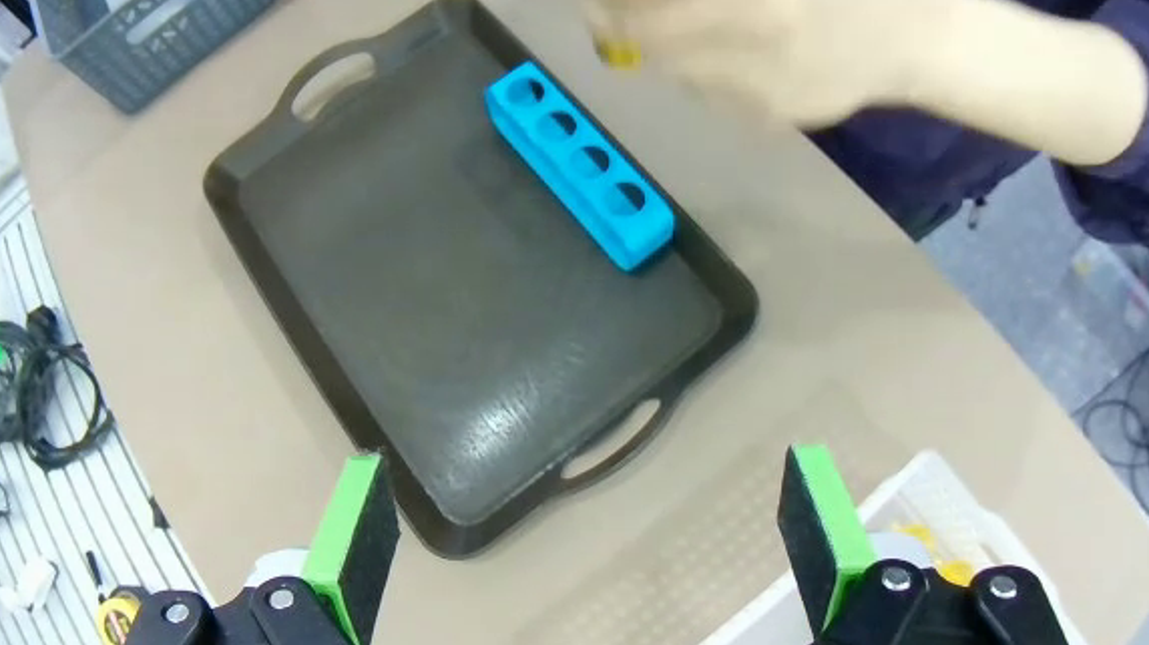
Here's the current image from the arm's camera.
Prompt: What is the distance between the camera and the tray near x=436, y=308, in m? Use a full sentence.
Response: From where the picture was taken, the tray near x=436, y=308 is about 0.537 metres away.

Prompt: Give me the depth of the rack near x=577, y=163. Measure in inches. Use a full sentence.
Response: From where the picture was taken, the rack near x=577, y=163 is about 20.0 inches away.

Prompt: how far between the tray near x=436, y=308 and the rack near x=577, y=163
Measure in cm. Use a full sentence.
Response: The tray near x=436, y=308 and the rack near x=577, y=163 are 15.0 centimetres apart.

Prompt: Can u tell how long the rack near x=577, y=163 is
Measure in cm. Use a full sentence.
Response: The estimated length of the rack near x=577, y=163 is 17.8 centimetres.

